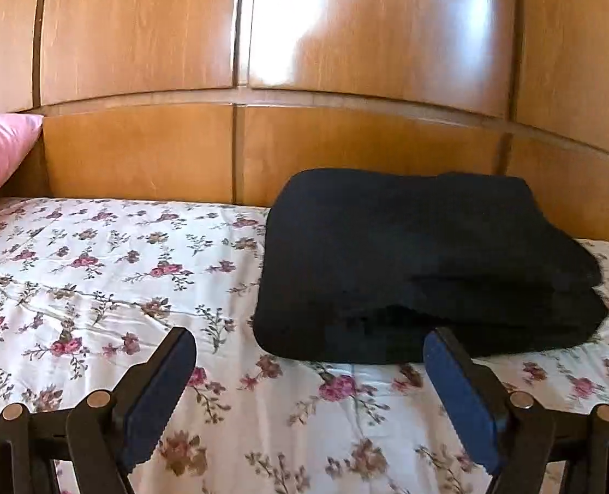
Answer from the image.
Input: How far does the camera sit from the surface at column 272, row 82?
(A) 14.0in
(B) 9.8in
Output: A
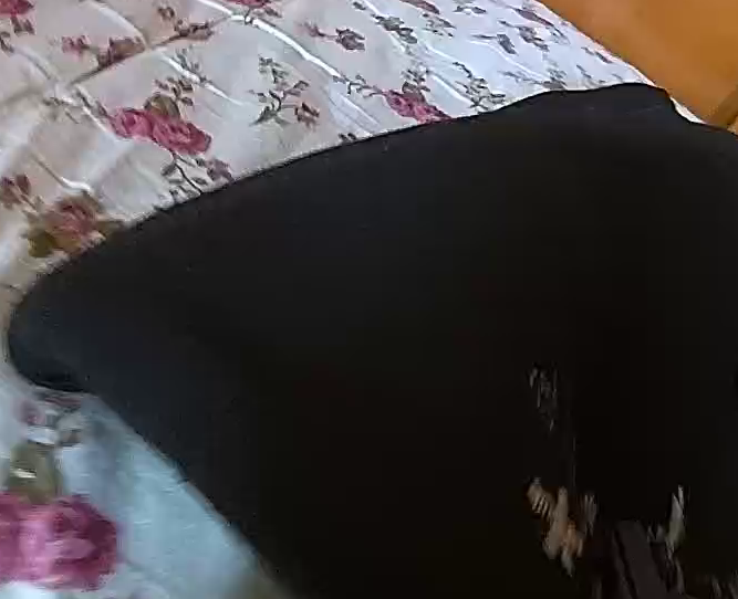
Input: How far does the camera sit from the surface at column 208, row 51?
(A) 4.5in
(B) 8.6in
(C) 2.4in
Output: B
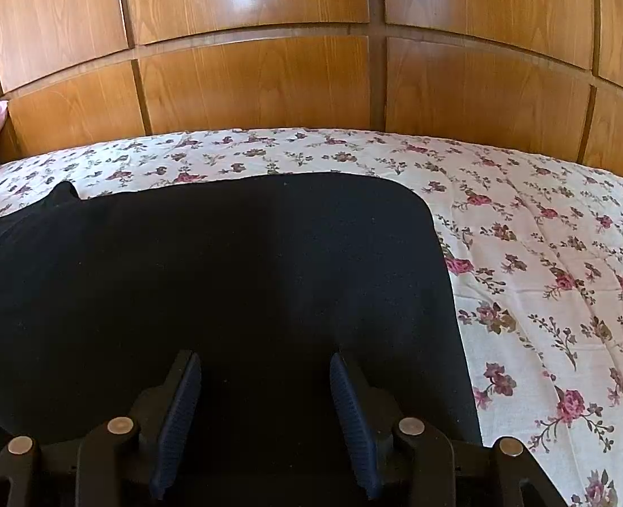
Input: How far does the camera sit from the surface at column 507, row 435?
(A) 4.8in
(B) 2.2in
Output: A
